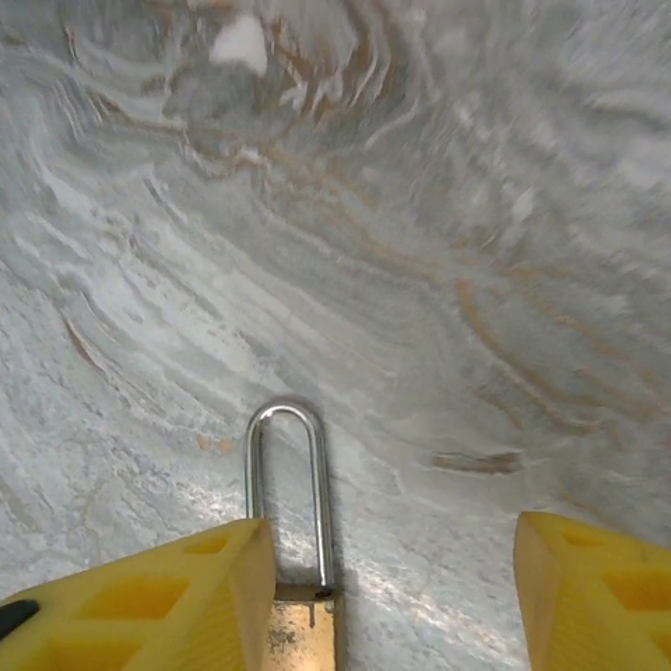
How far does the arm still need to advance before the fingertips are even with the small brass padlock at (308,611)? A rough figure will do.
Something like 3 cm.
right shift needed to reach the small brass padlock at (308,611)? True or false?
false
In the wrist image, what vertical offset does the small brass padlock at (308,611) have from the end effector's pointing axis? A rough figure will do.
Go 6 cm down.
